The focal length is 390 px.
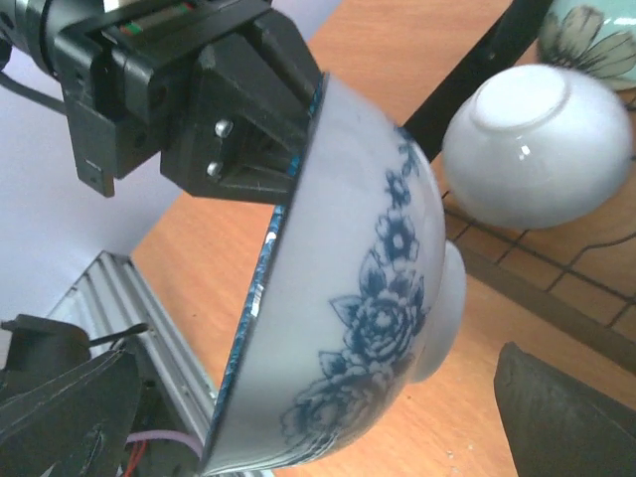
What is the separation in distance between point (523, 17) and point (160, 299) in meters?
0.478

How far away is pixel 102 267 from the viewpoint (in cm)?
60.8

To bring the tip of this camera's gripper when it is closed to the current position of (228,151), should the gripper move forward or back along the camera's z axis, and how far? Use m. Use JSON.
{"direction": "forward", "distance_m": 0.056}

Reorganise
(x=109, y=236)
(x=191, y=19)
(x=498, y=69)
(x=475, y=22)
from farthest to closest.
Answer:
(x=109, y=236) > (x=475, y=22) > (x=498, y=69) > (x=191, y=19)

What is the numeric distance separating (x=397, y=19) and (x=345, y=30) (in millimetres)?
88

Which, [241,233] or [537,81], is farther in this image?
[241,233]

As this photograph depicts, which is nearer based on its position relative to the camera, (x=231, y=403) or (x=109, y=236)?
(x=231, y=403)

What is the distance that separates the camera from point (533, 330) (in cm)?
25.2

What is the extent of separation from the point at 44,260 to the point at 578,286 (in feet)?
2.178

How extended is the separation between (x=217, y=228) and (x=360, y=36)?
0.332 m

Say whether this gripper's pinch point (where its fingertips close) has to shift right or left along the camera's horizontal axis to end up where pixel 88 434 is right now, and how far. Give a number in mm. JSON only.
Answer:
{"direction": "left", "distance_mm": 47}

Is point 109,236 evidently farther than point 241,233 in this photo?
Yes

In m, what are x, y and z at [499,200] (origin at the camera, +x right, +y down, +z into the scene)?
(0.119, -0.023, 0.252)

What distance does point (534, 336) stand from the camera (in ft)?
0.822

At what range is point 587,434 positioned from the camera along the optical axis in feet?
0.209

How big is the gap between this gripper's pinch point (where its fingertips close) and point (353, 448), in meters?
0.216

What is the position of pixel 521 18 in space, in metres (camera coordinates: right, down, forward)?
(0.168, -0.177, 0.315)

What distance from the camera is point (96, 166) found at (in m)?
0.136

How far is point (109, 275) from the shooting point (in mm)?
584

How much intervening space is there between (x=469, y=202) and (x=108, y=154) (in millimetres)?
225

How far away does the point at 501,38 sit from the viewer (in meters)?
0.311

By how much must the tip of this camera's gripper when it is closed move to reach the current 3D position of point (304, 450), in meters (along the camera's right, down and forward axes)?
(-0.003, 0.013, -0.011)

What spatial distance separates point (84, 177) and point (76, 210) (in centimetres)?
51.0

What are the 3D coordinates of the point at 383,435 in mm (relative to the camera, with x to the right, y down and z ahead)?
(47, 139, 269)

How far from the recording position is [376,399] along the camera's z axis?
0.085m

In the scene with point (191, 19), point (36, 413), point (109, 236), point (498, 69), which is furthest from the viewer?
point (109, 236)

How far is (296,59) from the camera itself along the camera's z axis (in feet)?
0.474
